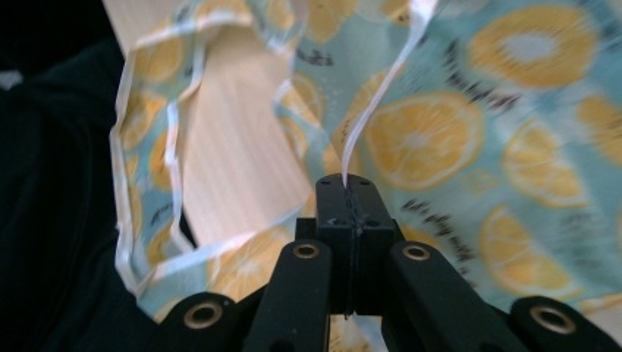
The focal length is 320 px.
The distance from the camera to pixel column 60, row 273 is 0.216 m.
The range from the camera to pixel column 28, row 280 is 0.198 m.
From the lens, pixel column 239, row 93 is about 0.223 m away.
Of pixel column 405, row 291 and pixel column 143, row 52, the camera is closer to pixel column 405, row 291.
